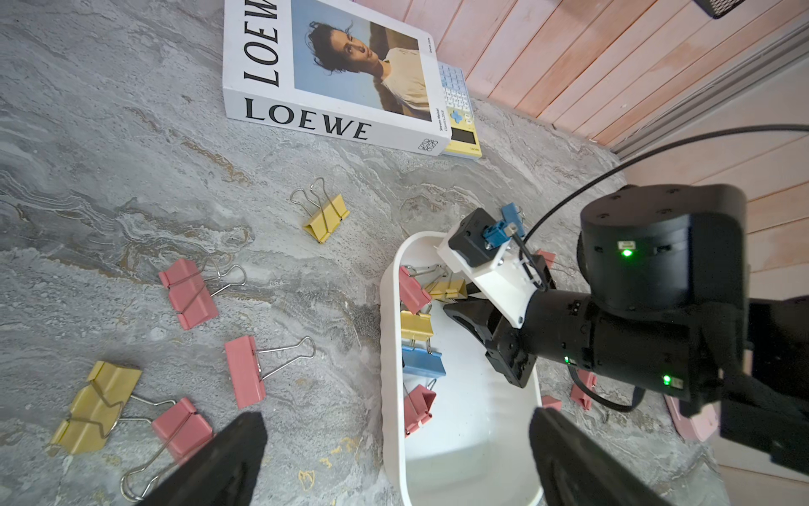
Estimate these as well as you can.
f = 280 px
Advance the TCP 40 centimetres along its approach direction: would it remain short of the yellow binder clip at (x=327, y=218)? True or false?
false
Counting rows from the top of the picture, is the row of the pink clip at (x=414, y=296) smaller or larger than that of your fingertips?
smaller
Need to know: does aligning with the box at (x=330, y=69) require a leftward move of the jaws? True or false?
true
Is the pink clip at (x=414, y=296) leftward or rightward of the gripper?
right
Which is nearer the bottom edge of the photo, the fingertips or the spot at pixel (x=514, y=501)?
the spot at pixel (x=514, y=501)
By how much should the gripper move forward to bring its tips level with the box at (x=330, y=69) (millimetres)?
320 millimetres
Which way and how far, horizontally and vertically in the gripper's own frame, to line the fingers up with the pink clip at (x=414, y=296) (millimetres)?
right 18 millimetres, down 82 millimetres
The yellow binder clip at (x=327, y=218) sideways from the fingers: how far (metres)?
left 0.074 metres
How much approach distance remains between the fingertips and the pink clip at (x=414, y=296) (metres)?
0.190 metres
